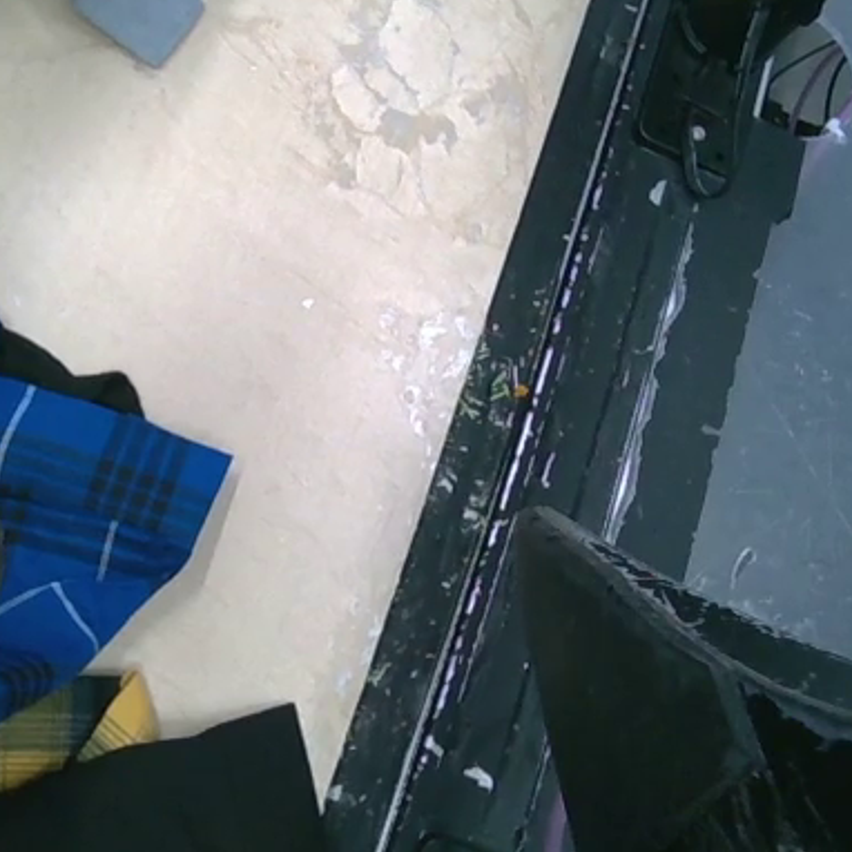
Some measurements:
Looking through the camera, the black rail at (581, 291) is about 50.7 cm away.
Aligning the TCP with the black rail at (581, 291) requires a shift to the right.
